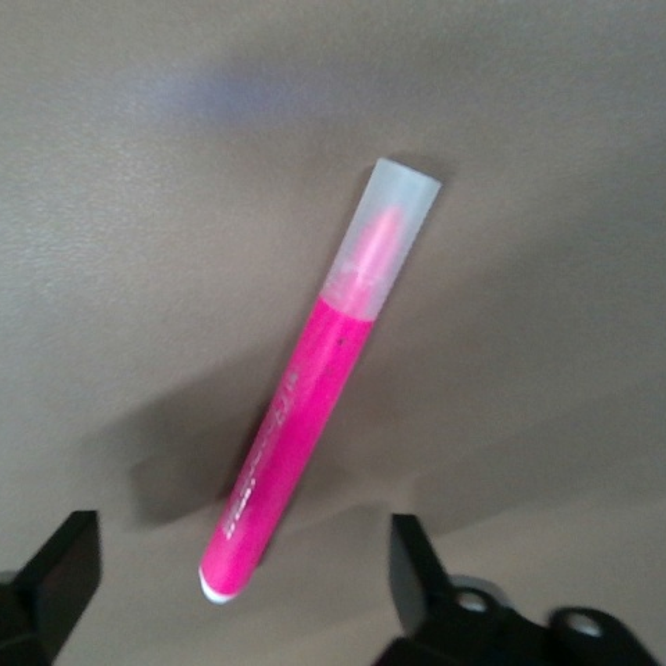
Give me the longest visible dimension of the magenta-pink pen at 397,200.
13.1 cm
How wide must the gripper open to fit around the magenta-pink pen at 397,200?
1.6 cm
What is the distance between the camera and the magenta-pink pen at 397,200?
12.7 cm
